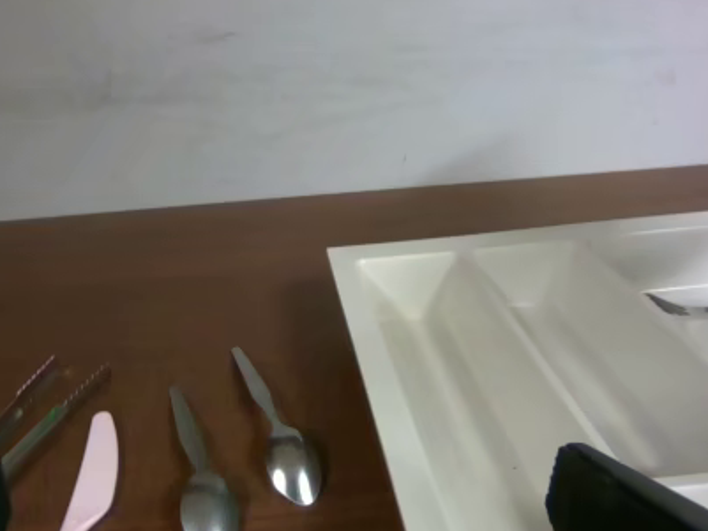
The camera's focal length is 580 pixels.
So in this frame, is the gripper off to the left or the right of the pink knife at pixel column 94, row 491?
Right.
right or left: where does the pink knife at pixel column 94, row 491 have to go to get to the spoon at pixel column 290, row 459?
Right.
